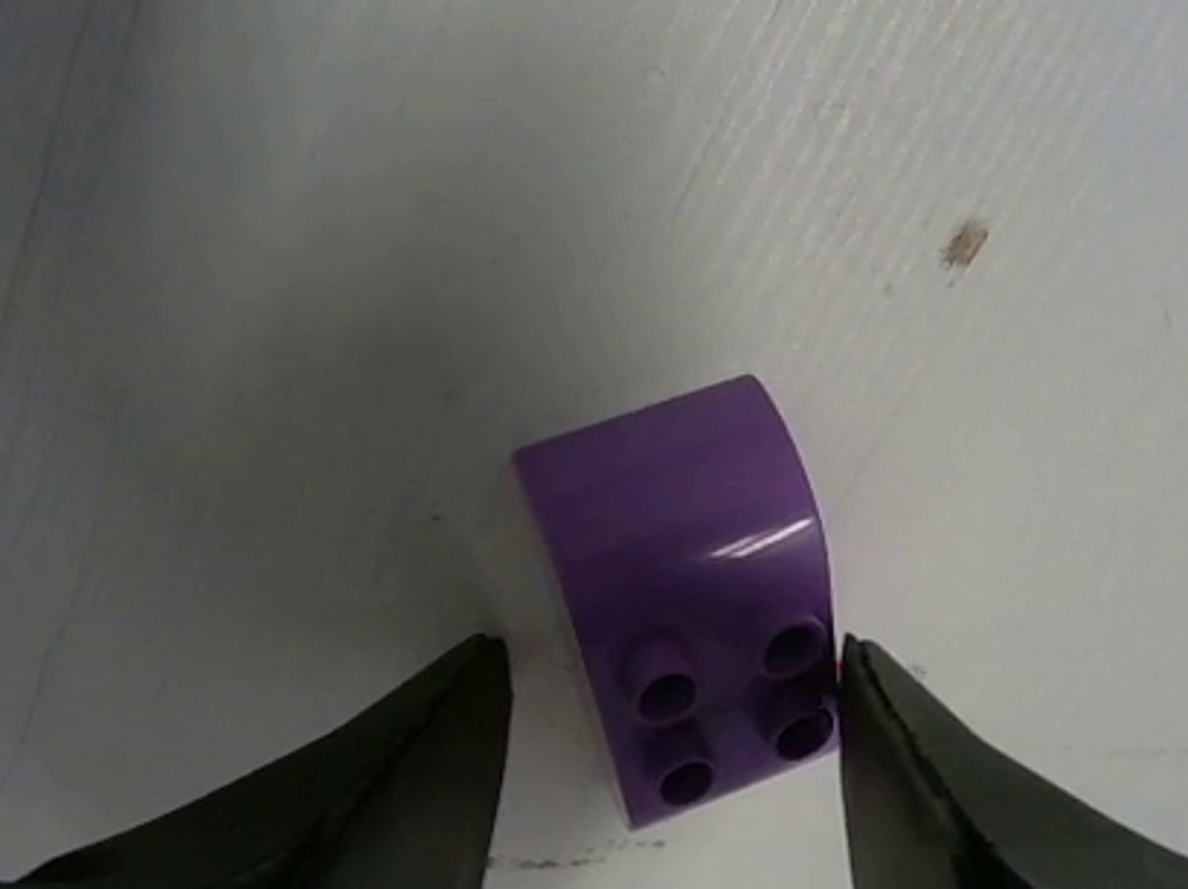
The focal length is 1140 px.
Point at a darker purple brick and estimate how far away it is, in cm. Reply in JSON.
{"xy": [675, 553], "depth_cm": 12.8}
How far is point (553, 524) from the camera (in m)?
0.13
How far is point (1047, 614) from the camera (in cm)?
19.0
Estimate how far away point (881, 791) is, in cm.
10.7
